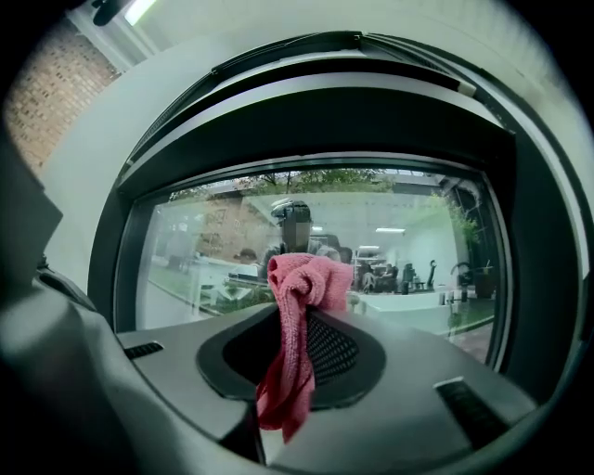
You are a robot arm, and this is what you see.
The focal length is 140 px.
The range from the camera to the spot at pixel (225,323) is 7 centimeters.
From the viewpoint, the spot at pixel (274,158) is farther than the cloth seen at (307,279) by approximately 8 centimeters.
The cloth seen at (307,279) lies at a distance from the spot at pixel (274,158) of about 16 centimeters.
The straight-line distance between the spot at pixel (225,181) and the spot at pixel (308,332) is 25 centimeters.
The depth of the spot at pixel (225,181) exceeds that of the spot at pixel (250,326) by 16 centimeters.
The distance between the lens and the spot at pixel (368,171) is 16 centimeters.
